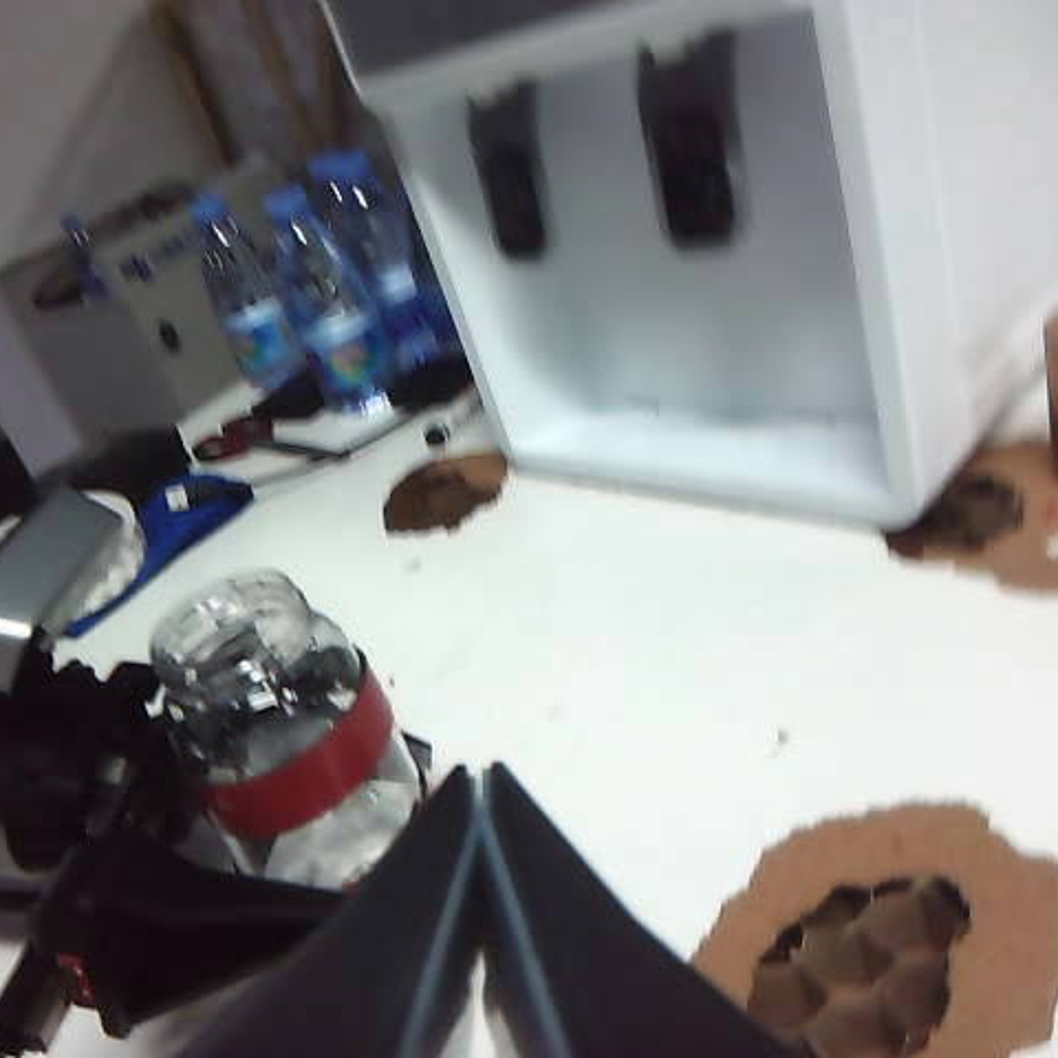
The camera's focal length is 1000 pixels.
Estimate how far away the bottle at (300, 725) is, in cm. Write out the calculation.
True span ≈ 5.6 cm
Endpoints: (195, 774), (379, 689)
Apparent span = √((379 - 195)² + (774 - 689)²) = 203 px
Distance from the camera = focal length · true span / apparent span = 1000 · 5.6 / 203 = 27.6 cm
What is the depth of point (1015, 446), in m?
0.439
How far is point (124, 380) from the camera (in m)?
2.179
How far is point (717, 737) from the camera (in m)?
0.360
